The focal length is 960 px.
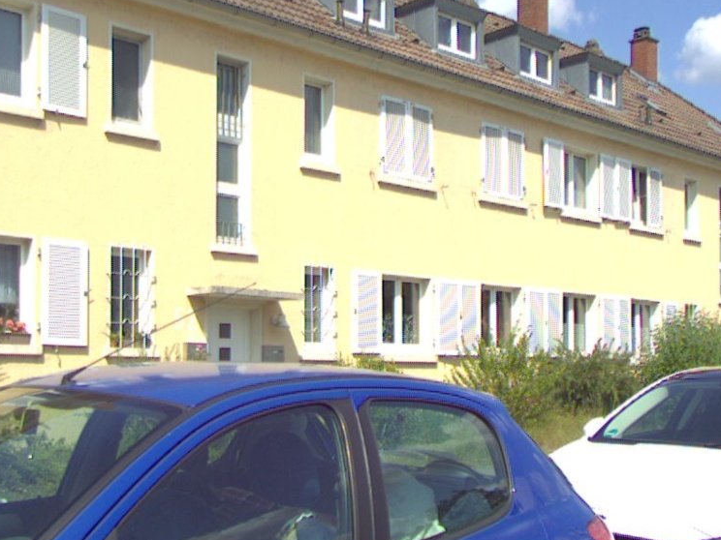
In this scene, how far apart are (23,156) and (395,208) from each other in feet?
22.8

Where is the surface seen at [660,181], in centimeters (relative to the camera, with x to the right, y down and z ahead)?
(664, -186, 2334)

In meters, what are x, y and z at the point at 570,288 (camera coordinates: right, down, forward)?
(4.16, 0.41, 20.47)

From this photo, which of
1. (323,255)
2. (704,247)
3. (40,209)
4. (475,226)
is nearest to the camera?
(40,209)

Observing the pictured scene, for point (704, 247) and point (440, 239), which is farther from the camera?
point (704, 247)

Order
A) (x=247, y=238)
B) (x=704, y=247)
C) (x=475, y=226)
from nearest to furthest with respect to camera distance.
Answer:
(x=247, y=238) < (x=475, y=226) < (x=704, y=247)

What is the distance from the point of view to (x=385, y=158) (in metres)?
16.7

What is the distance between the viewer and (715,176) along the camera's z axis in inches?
997

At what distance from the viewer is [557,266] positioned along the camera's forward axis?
2019 cm

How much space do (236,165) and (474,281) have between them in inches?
220

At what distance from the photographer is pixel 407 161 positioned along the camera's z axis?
17034 millimetres

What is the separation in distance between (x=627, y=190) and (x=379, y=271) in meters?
8.12

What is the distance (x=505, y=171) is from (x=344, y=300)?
4.92m

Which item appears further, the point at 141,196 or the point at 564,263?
the point at 564,263

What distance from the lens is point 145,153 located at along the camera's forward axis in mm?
13176

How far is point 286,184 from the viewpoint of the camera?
49.2ft

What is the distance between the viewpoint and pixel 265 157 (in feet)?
48.3

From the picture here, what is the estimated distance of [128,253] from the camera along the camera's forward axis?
1299 cm

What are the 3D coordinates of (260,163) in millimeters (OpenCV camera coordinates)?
(-1545, -1553, 14632)

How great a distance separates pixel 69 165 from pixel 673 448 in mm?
9026

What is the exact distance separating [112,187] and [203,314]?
221cm

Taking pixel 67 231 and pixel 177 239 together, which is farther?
pixel 177 239

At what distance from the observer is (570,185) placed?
21.1m
